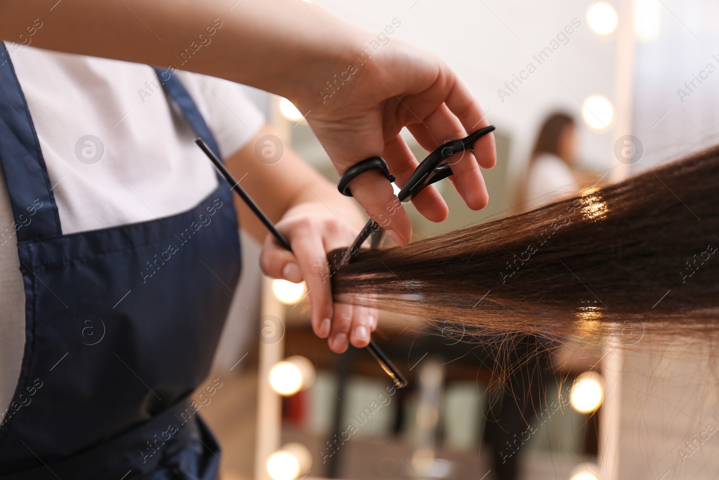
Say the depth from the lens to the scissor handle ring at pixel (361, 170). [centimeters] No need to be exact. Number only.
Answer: 32
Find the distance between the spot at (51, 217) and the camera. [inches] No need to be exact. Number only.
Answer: 13
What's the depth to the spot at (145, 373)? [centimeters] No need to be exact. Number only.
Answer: 38
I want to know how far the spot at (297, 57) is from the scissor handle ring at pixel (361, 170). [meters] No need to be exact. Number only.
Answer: 0.08
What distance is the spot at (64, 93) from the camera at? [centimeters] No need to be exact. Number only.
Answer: 37
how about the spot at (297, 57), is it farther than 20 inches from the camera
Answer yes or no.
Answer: no
